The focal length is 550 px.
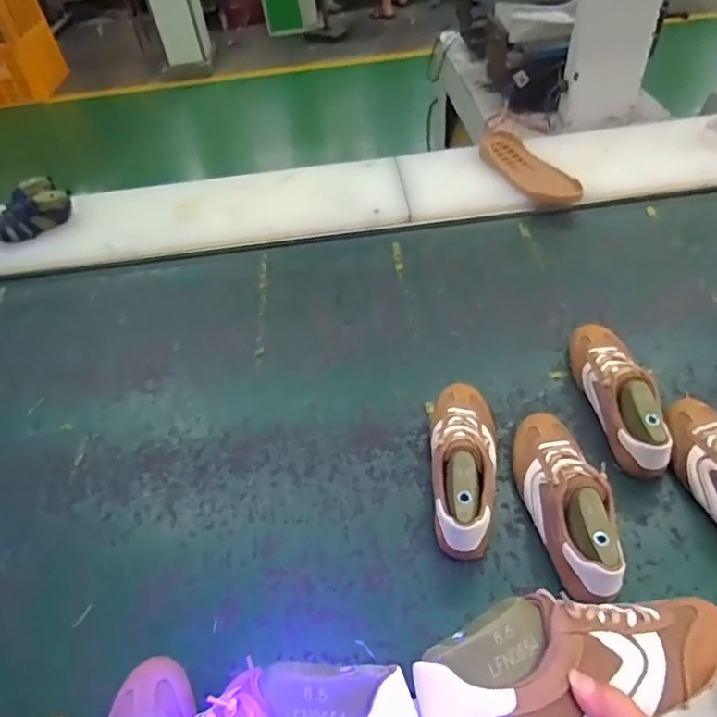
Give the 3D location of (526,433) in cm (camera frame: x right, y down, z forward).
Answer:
(23.3, 10.4, 75.3)

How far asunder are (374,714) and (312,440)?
485 mm

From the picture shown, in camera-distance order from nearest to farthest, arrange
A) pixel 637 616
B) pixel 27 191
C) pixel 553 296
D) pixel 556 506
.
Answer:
pixel 637 616 < pixel 556 506 < pixel 553 296 < pixel 27 191

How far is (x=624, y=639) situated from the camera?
38.8cm

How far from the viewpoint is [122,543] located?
72.1 cm

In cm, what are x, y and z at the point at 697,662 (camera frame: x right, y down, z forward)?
(24.1, 21.7, 38.1)

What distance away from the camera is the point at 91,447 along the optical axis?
83.5 centimetres

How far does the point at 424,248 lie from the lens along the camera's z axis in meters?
1.098

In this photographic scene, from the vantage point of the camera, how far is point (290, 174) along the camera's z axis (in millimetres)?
1237

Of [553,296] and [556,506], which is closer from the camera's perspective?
[556,506]

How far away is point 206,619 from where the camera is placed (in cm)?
64.1

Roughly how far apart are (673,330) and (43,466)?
3.349 feet

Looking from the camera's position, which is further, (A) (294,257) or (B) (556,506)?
(A) (294,257)

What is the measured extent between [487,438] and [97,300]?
80.6cm

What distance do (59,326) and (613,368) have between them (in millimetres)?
976

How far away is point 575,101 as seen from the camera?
1283 mm

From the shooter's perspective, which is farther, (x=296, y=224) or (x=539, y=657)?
(x=296, y=224)

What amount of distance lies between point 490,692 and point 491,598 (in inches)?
11.76

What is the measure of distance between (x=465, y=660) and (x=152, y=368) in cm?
74.7

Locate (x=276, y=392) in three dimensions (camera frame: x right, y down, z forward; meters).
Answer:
(-0.132, 0.055, 0.875)

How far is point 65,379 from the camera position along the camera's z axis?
0.962 meters

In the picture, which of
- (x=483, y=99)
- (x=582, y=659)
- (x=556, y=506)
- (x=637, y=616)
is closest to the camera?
(x=582, y=659)

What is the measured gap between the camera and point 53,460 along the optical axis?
2.691ft
